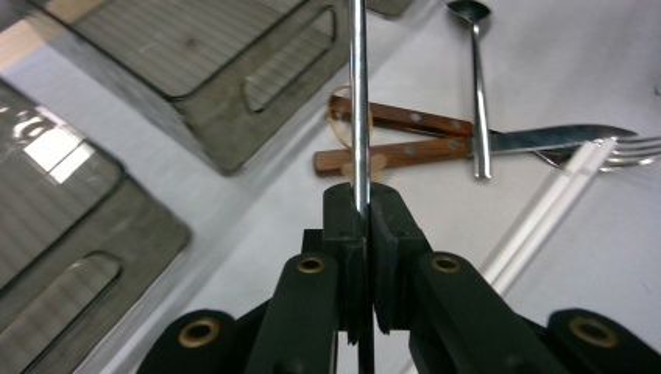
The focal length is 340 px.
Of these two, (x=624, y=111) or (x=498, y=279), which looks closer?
(x=498, y=279)

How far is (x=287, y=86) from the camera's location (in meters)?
0.219

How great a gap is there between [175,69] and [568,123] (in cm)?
30.0

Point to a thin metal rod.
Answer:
[359,94]

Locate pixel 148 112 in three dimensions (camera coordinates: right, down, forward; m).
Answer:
(-0.122, -0.050, 0.227)

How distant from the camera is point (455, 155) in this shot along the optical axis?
0.214m

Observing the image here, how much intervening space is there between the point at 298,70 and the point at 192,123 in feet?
0.260

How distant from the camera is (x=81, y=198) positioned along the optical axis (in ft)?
0.455

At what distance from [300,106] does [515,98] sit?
15.5 centimetres

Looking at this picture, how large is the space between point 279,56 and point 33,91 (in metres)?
0.233

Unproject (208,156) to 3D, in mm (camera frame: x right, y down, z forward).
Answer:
(-76, -19, 211)

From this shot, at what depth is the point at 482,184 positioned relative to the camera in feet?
0.696

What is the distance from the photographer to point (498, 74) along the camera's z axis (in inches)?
10.01

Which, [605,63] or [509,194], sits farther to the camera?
[605,63]

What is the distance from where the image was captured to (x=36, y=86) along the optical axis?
282 mm

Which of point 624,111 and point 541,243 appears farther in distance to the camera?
point 624,111

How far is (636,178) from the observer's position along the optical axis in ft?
0.677

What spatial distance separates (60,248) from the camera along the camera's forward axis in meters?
0.130
